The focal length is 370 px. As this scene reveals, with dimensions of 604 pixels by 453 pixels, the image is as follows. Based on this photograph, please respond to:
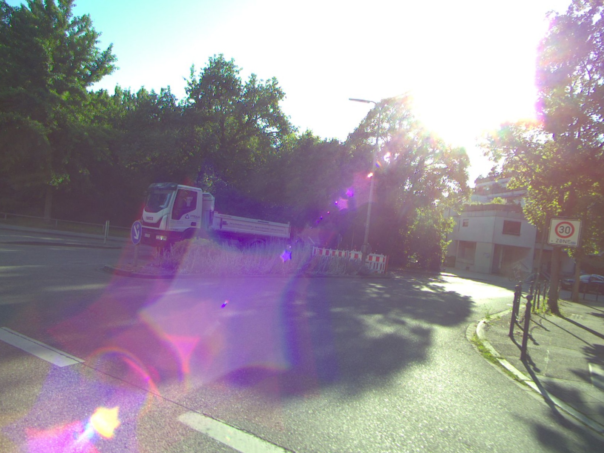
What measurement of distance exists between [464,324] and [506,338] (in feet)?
4.63

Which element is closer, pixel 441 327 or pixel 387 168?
pixel 441 327

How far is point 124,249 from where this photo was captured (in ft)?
56.5

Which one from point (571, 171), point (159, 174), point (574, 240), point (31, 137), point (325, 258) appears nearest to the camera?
point (571, 171)

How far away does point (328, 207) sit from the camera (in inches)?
982

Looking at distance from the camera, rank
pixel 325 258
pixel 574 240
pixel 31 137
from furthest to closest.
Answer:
pixel 31 137 → pixel 325 258 → pixel 574 240

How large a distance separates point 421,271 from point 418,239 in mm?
2599

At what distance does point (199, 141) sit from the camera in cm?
2540

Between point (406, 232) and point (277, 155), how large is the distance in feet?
39.6

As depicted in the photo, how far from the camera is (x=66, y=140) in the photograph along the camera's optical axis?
23179 mm

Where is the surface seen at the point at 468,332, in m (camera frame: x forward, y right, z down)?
(8.07, 3.64, 2.24)

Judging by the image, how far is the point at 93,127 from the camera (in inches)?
1006

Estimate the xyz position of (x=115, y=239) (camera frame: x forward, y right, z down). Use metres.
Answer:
(22.20, -11.11, 0.75)

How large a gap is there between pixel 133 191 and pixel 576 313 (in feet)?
95.1

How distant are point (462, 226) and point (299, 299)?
4187 cm

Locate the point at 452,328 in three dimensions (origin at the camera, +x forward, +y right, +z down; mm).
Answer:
(8259, 3361, 2186)

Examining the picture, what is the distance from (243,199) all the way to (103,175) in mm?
14142

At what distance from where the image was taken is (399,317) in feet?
28.4

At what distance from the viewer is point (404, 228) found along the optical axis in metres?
30.0

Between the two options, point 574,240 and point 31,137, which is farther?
point 31,137

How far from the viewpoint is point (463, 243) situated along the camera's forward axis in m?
46.2

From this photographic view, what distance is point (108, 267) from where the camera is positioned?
9.50 metres

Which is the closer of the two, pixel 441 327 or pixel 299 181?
pixel 441 327
